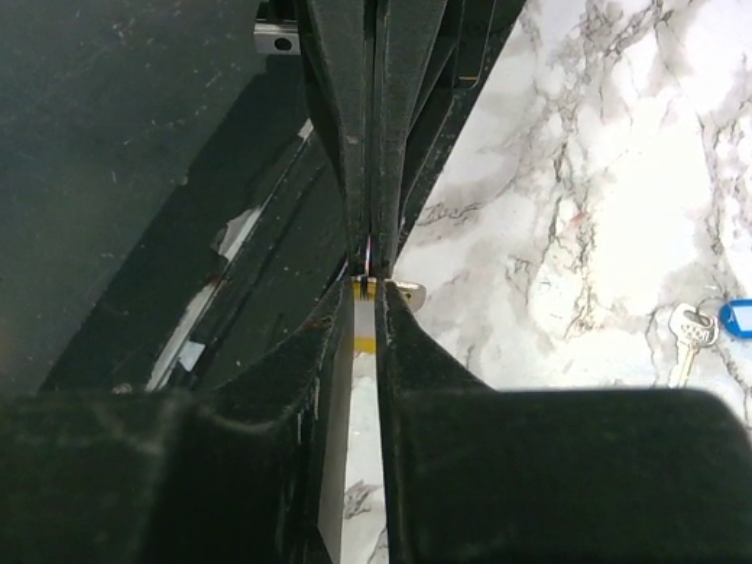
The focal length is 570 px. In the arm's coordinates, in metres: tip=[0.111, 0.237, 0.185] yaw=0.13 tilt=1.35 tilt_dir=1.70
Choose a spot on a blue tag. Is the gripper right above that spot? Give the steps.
Blue tag: pixel (745, 317)
Going straight down, the gripper lands at: (386, 406)
Gap right in the image ≈ 0.200 m
Gap up in the image ≈ 0.042 m
Image right, in the arm's axes = (cos(yaw), sin(yaw)) = (cos(0.13), sin(0.13)) = (0.992, 0.130)
Image up, in the arm's axes = (-sin(yaw), cos(yaw)) = (-0.130, 0.992)
Move = gap right × image right + gap up × image up = 0.200 × (0.992, 0.130) + 0.042 × (-0.130, 0.992) = (0.193, 0.068) m
Goal = tip + move = (0.111, 0.237) + (0.193, 0.068) = (0.304, 0.305) m
Distance to move = √(0.193² + 0.068²) = 0.205 m
Lined up (within 0.02 m)? 0.205 ≥ 0.02, so no
